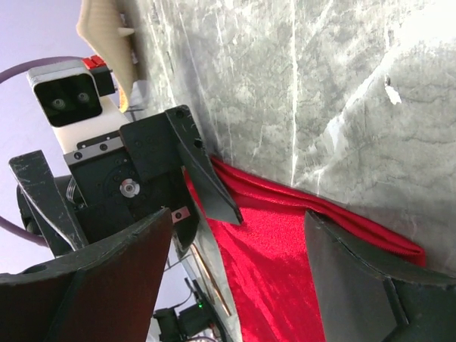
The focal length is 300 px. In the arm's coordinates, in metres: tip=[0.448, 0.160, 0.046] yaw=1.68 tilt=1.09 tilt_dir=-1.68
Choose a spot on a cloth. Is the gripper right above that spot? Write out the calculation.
Cloth: pixel (262, 250)
Where the gripper would land: (290, 196)
Error right in the picture: about -0.024 m
Error up in the picture: about -0.074 m
Picture right, in the arm's axes = (cos(yaw), sin(yaw)) = (cos(1.68), sin(1.68)) = (-0.109, 0.994)
Picture up, in the arm's axes = (-sin(yaw), cos(yaw)) = (-0.994, -0.109)
Move = error right * picture right + error up * picture up = -0.024 * (-0.109, 0.994) + (-0.074) * (-0.994, -0.109) = (0.076, -0.016) m
Target = tip + move = (0.448, 0.160) + (0.076, -0.016) = (0.524, 0.144) m
Length of the move = sqrt(0.076^2 + (-0.016)^2) = 0.078 m
Lined up (within 0.02 m)? 0.078 >= 0.02, so no
